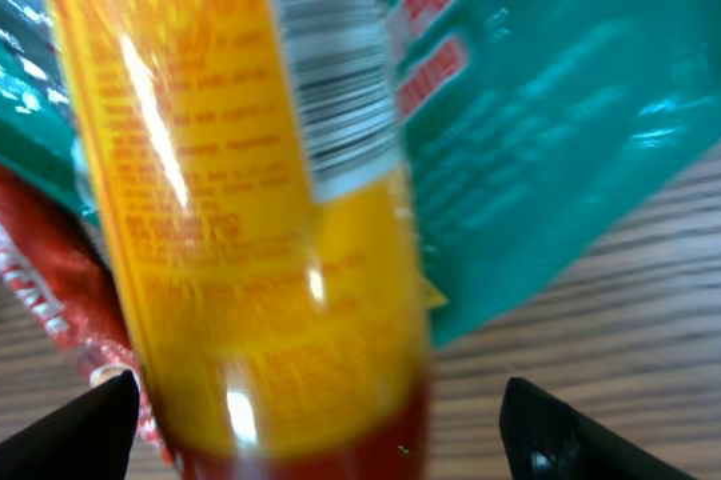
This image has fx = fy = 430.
Is the robot's tool lined up with the teal packet at x=568, y=98, allowing 41 mm of error?
no

What is the forward (approach-axis) distance from the jaw tips to the teal packet at x=568, y=98? I need it in millimeters. Leave out the unit.
19

